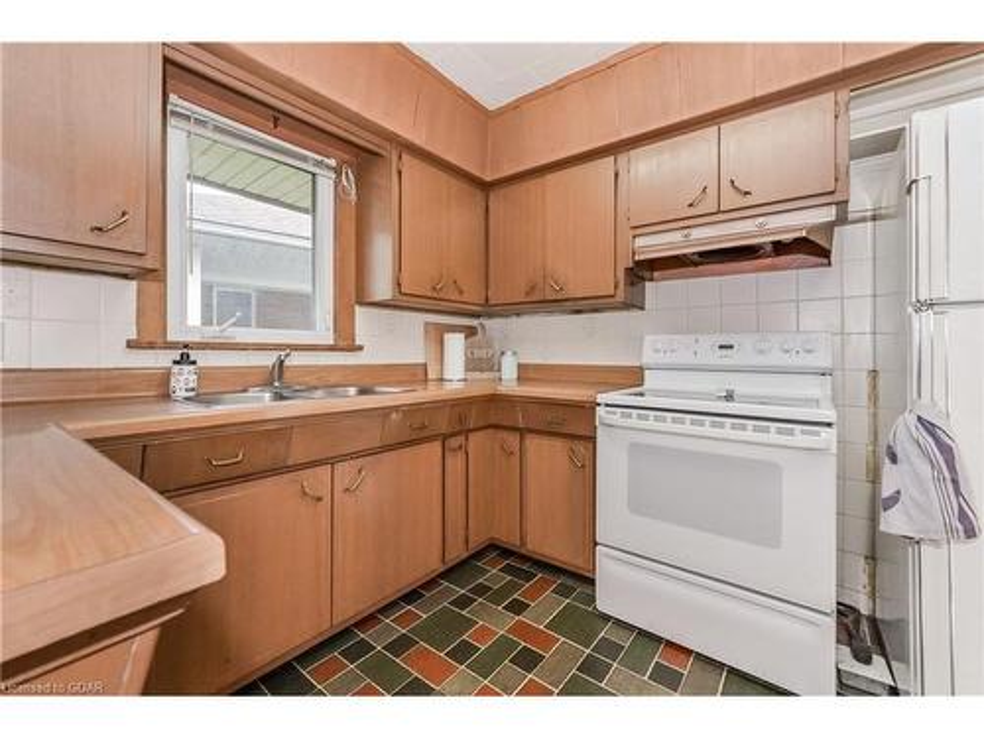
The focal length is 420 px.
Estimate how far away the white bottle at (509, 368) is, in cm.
259.6
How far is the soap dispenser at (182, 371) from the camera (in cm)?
149.2
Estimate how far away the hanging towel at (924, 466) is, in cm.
114.5
